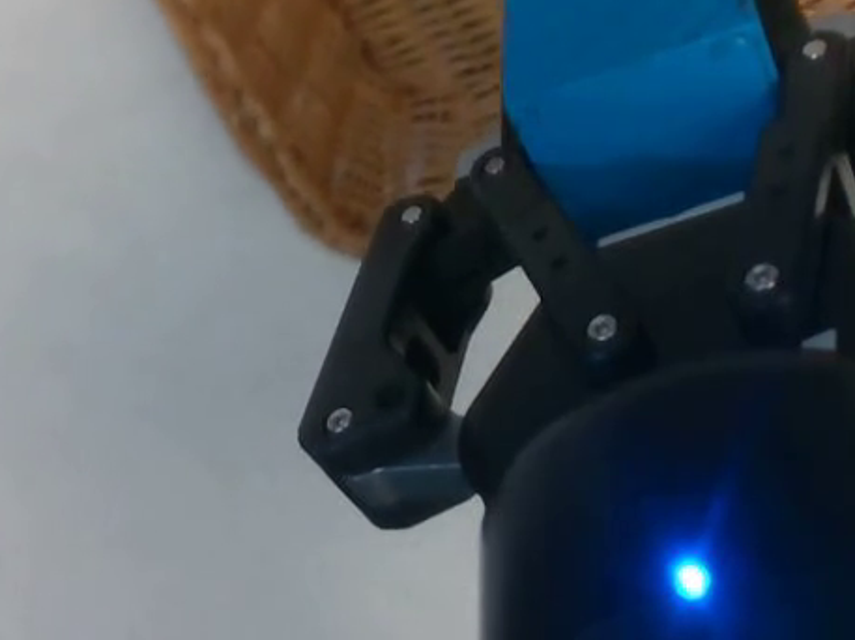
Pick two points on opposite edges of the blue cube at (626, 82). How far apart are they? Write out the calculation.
Physical size ≈ 4.1 cm
Edge pixels: (511, 121), (765, 36)
Size in the image = √((765 − 511)² + (121 − 36)²) = 268 px
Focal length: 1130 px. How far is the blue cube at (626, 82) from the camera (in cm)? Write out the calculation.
Distance from the camera = focal length × physical size ÷ size in the image = 1130 × 4.1 ÷ 268 = 17.3 cm
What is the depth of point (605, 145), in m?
0.181
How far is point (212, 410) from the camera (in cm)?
48.9
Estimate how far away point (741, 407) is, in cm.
11.7
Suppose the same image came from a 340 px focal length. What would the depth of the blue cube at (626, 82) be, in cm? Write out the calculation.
Distance from the camera = focal length × physical size ÷ size in the image = 340 × 4.1 ÷ 268 = 5.2 cm
